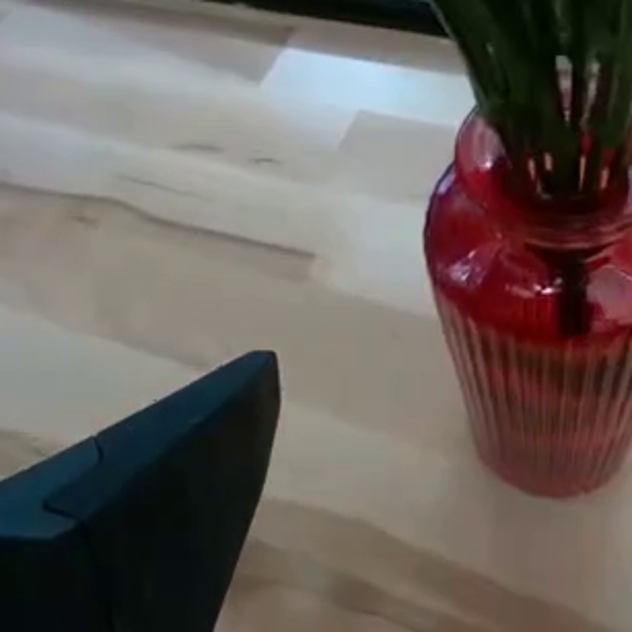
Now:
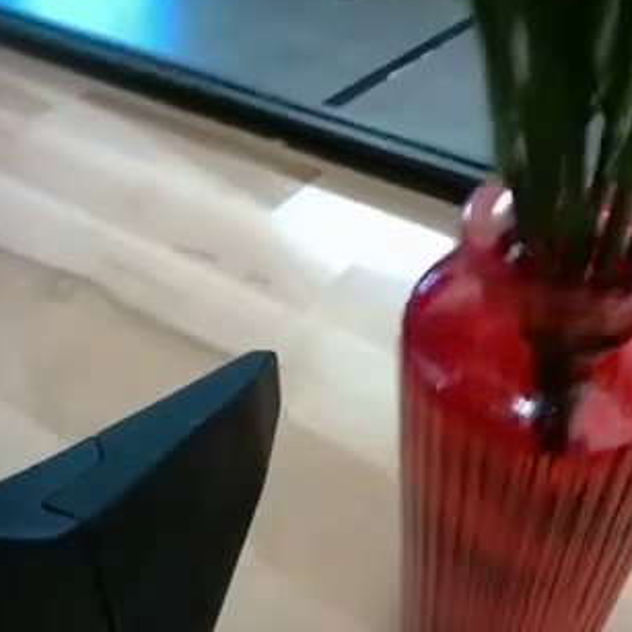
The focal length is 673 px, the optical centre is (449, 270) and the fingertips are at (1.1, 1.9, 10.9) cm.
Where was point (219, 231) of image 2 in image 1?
[214, 119]
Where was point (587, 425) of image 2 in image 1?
[603, 311]
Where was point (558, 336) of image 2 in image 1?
[562, 251]
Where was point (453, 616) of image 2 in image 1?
[517, 441]
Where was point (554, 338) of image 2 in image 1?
[558, 253]
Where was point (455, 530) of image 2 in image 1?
[505, 393]
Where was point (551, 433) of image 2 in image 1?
[569, 323]
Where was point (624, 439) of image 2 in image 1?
out of view
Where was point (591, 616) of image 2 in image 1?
[628, 425]
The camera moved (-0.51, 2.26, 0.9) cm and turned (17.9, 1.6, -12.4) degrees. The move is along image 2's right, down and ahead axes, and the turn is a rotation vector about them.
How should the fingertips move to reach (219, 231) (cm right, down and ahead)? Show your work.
Match in image 1: (214, 119)
Lens distortion: small
Corrected for the turn = (214, 119) rotated by (-17.9, -1.6, 12.4) degrees = (215, 282)
Parallax in y = 282 - 231 = 51 px
Pixels from centre = 282 - 270 = 12 px
Depth = (focal length * move down - pixels from centre * move ahead) / parallax = (673 * 2.26 - 12 * 0.9) / 51 = (1520.98 - 10.8) / 51 = 1510.18 / 51 = 29.6 cm
Right of the camera = (x - centre x) * depth / focal length = (219 - 449) * 29.6 / 673 = -10.1 cm
Down from the camera = (y - centre y) * depth / focal length = (231 - 270) * 29.6 / 673 = -1.7 cm
Offset = (right, down, depth) - fingertips = (-10.1, -1.7, 29.6) - (1.1, 1.9, 10.9) = (-11.2, -3.6, 18.7) cm
Would closing now pinch that exact spot? no
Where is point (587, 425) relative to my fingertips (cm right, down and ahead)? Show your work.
Match in image 1: (603, 311)
Lens distortion: small
Corrected for the turn = (603, 311) rotated by (-17.9, -1.6, 12.4) degrees = (558, 565)
Parallax in y = 565 - 425 = 140 px
Pixels from centre = 565 - 270 = 295 px
Depth = (focal length * move down - pixels from centre * move ahead) / parallax = (673 * 2.26 - 295 * 0.9) / 140 = (1520.98 - 265.5) / 140 = 1255.48 / 140 = 9.0 cm
Right of the camera = (x - centre x) * depth / focal length = (587 - 449) * 9.0 / 673 = 1.8 cm
Down from the camera = (y - centre y) * depth / focal length = (425 - 270) * 9.0 / 673 = 2.1 cm
Offset = (right, down, depth) - fingertips = (1.8, 2.1, 9.0) - (1.1, 1.9, 10.9) = (0.7, 0.2, -1.9) cm
Would closing now pinch that exact spot? yes
